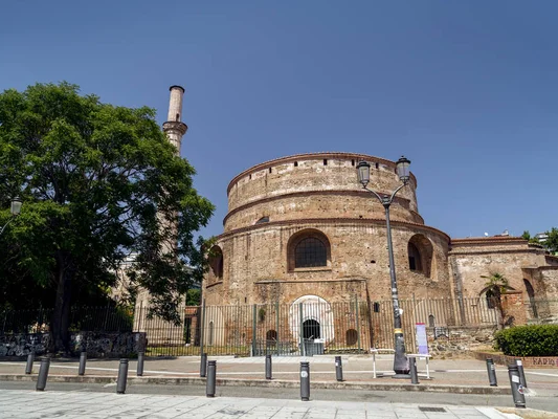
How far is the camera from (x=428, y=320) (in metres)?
24.2

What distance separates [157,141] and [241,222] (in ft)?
43.4

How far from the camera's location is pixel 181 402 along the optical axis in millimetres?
7323

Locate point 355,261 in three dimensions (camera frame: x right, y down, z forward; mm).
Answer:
(4850, 3289, 25118)

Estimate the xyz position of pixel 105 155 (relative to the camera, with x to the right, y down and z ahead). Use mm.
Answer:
(-7185, -2228, 16545)

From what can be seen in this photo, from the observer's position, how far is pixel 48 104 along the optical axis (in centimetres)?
1679

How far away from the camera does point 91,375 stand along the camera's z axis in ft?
36.2

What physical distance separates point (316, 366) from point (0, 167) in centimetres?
1398

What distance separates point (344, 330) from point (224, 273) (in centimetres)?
1045

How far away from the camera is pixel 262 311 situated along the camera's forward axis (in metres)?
22.3

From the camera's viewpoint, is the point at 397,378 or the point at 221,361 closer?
the point at 397,378

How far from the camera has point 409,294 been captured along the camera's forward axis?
25.3 metres

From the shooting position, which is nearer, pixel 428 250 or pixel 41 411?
pixel 41 411

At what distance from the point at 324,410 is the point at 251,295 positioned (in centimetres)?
1931

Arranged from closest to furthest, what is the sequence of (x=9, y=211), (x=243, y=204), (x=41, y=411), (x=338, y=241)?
(x=41, y=411)
(x=9, y=211)
(x=338, y=241)
(x=243, y=204)

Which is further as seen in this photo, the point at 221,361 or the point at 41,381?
the point at 221,361

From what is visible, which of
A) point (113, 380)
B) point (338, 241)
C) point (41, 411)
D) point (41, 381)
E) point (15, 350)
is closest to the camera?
point (41, 411)

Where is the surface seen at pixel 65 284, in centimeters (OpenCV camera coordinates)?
(-956, 336, 1794)

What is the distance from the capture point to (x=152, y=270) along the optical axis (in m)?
18.7

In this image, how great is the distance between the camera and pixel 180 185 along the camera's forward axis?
18711mm

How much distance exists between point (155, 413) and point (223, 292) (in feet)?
71.1

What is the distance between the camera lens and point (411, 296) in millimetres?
25283

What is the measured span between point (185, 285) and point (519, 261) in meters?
25.3
